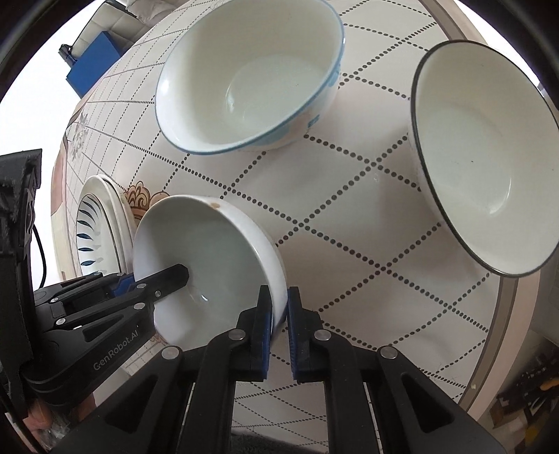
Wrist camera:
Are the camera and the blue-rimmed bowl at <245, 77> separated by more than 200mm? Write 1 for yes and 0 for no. 0
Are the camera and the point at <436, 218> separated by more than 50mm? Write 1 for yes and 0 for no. 1
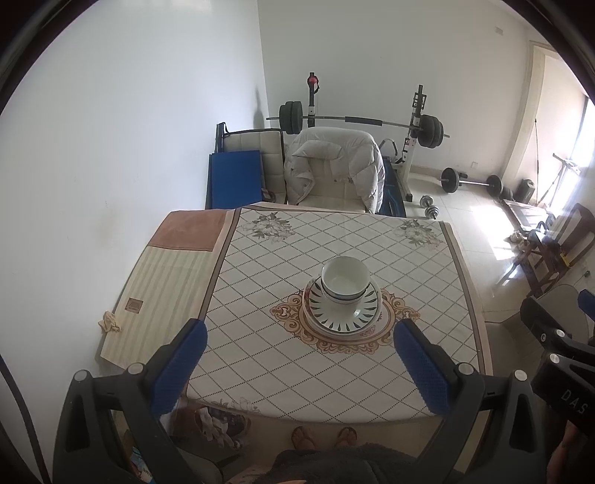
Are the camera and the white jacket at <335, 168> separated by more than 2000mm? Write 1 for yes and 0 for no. 0
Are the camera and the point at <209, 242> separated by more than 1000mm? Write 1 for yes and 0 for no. 0
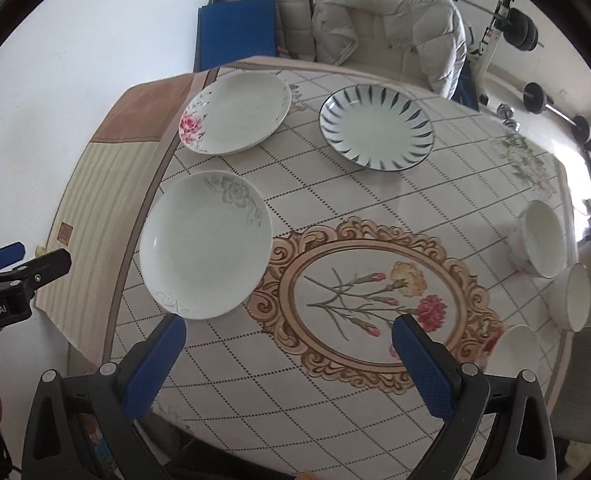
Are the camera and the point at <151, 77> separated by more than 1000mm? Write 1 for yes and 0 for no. 0
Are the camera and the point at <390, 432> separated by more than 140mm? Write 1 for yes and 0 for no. 1
